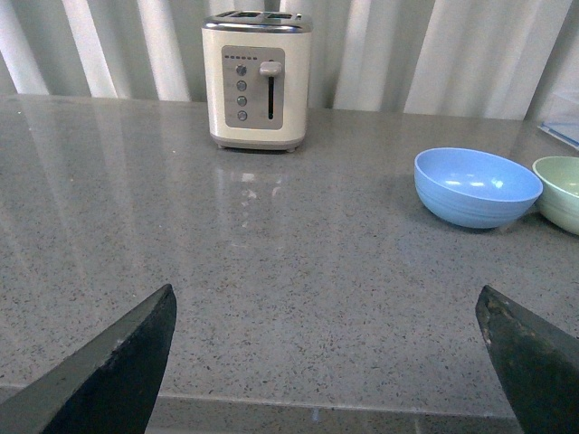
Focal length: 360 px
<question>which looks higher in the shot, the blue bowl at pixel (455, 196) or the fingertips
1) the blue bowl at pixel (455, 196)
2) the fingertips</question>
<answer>1)</answer>
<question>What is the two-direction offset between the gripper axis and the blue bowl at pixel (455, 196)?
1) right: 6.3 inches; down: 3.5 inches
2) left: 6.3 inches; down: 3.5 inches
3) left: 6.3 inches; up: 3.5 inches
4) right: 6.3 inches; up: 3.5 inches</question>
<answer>1)</answer>
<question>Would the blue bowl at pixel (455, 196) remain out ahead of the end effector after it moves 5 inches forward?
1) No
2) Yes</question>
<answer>2)</answer>
